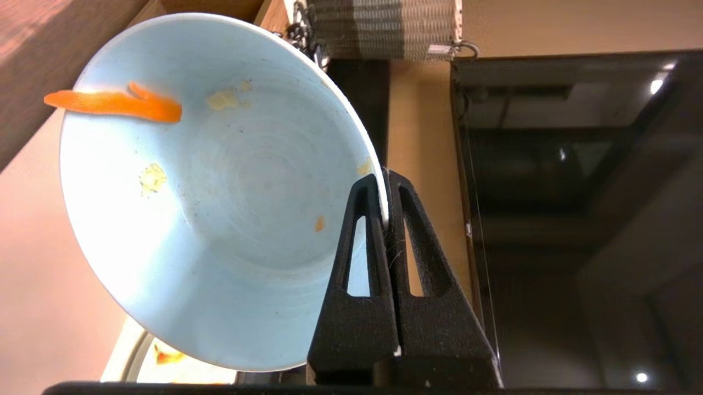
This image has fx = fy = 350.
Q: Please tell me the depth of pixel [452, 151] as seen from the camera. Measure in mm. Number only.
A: 882
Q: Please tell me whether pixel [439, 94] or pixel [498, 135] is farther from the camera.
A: pixel [439, 94]
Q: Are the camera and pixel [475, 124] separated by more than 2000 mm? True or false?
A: false
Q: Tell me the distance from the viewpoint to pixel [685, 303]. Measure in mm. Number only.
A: 574
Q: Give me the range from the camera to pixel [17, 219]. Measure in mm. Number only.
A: 458
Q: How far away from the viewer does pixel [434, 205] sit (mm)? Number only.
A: 804
